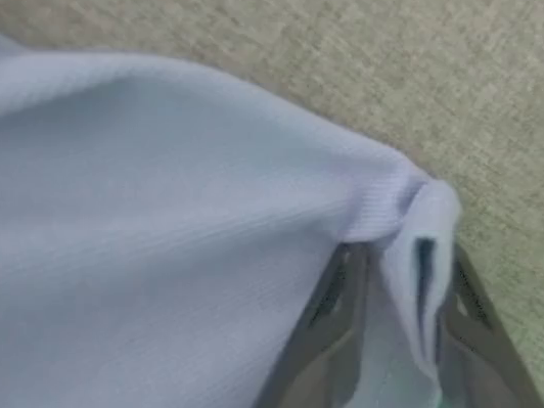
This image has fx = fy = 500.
<question>What's the camera depth reading for the spot at pixel [72, 54]?</question>
<answer>About 92 mm</answer>
<question>In this image, is the spot at pixel [80, 280] over 150 mm away from the camera?</question>
<answer>No</answer>
<question>Tell me the distance from the viewpoint to the spot at pixel [48, 91].</question>
<answer>About 91 mm</answer>
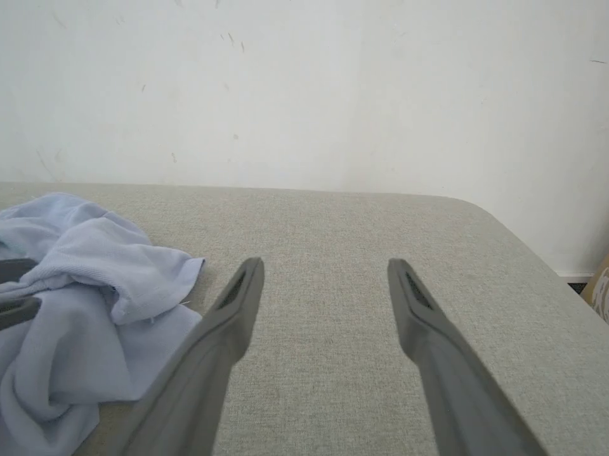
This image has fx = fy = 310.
<question>What's the camera depth reading for the spot at pixel [432, 59]?</question>
<answer>About 544 mm</answer>
<question>In this image, is the spot at pixel [280, 164] over 1000 mm away from the camera?</question>
<answer>No</answer>
<question>Tell me the distance from the viewpoint to the spot at pixel [544, 137].</question>
<answer>About 596 mm</answer>
